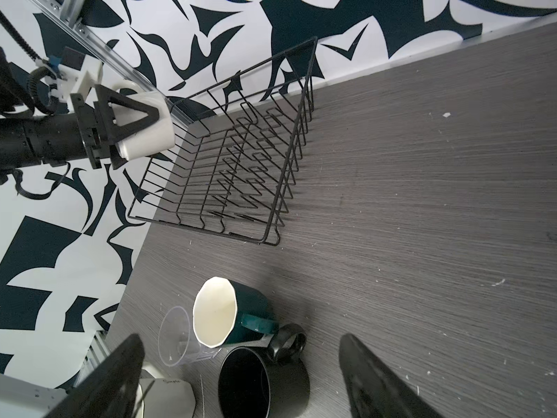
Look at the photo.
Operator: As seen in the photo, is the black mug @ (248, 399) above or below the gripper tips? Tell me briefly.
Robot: The black mug @ (248, 399) appears below the gripper tips in the photo.
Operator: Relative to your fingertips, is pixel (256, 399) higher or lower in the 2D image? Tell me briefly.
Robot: In the 2D image, pixel (256, 399) appears lower than the fingertips.
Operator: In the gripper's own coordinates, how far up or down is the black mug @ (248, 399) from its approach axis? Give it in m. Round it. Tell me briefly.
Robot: It's 0.26m down in the gripper's frame.
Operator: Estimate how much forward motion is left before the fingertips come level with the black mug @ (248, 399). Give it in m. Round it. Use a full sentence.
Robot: Along where the gripper points, the separation between its tips and the black mug @ (248, 399) is 0.11m.
